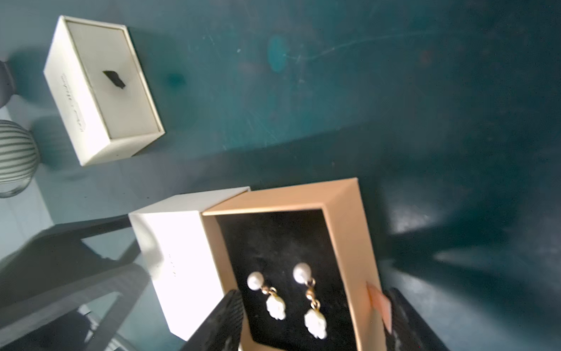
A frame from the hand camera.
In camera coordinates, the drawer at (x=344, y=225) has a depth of 0.091m.
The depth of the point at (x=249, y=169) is 0.152m.
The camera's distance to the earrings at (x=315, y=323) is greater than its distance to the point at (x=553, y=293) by 0.041m.
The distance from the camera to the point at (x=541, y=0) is 0.059m.
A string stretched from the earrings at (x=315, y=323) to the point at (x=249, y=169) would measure 0.086m.
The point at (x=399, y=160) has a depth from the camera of 0.094m.
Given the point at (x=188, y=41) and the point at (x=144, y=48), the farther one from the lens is the point at (x=144, y=48).
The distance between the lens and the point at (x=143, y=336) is 0.390m.
